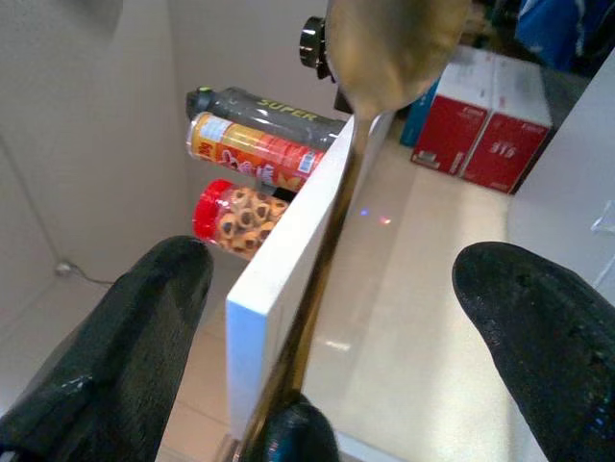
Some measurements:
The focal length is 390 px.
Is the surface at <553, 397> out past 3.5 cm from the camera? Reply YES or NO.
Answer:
YES
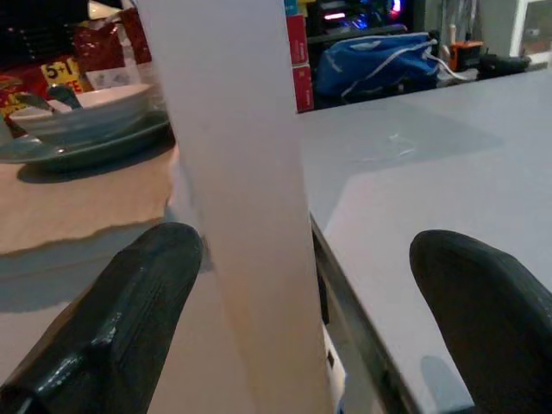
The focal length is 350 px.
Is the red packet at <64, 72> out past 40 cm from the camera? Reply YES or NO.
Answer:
YES
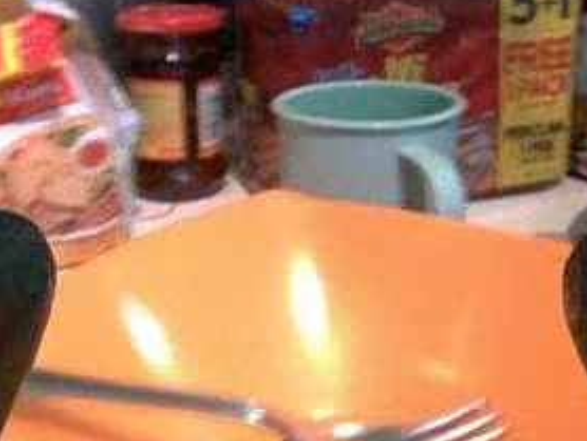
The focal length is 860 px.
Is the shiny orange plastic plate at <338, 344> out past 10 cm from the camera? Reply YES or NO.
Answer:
YES
